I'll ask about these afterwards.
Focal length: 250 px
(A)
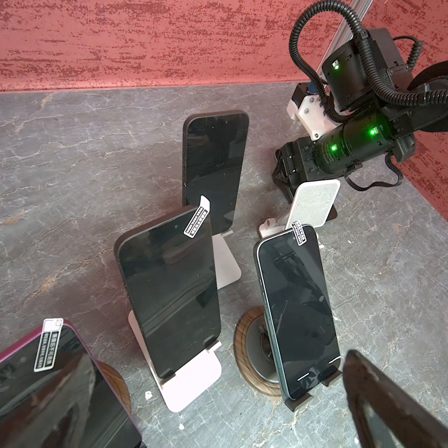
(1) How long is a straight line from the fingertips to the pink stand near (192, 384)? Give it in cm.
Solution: about 20.6 cm
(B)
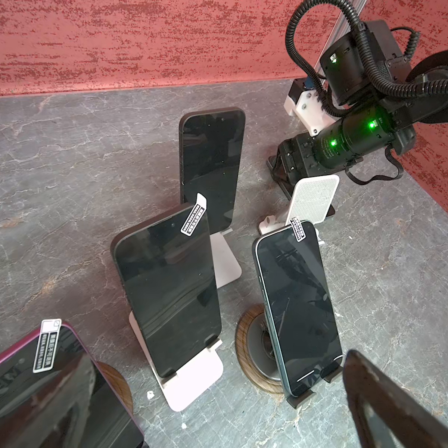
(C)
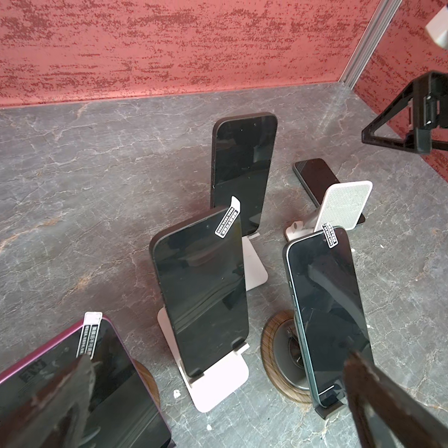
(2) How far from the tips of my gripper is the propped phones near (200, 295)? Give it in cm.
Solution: about 10.5 cm
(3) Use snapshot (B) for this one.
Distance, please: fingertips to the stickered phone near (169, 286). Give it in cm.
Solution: about 10.5 cm
